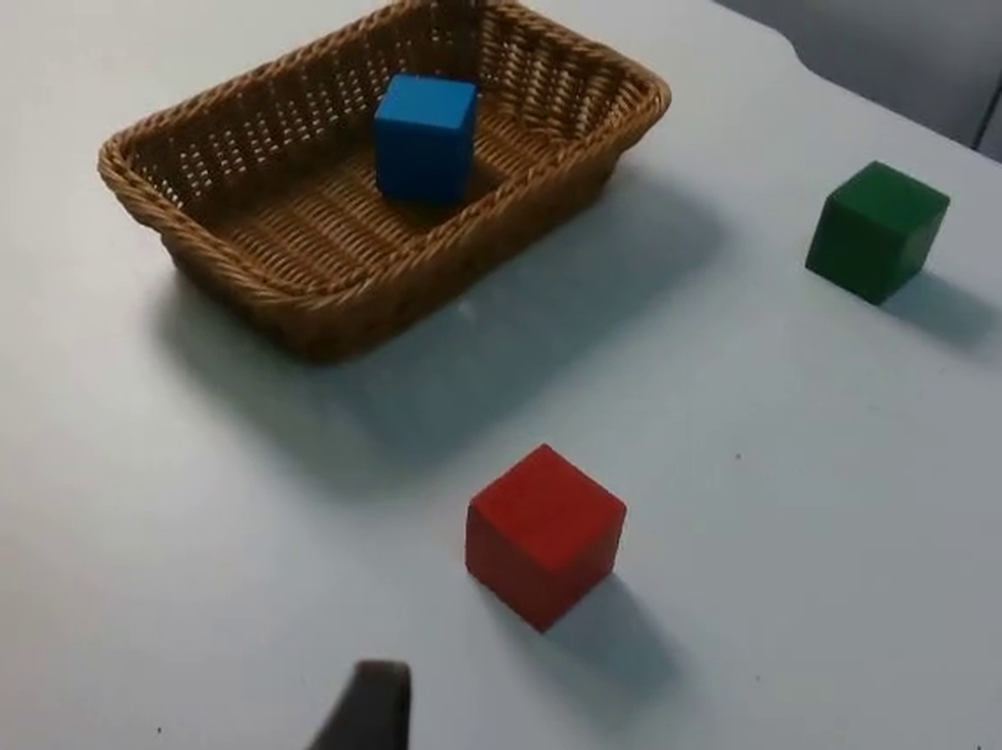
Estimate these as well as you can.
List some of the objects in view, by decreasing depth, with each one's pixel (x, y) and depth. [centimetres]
brown wicker basket: [259, 185], 65.6 cm
blue cube: [424, 129], 61.1 cm
green cube: [879, 229], 58.1 cm
red cube: [540, 536], 44.3 cm

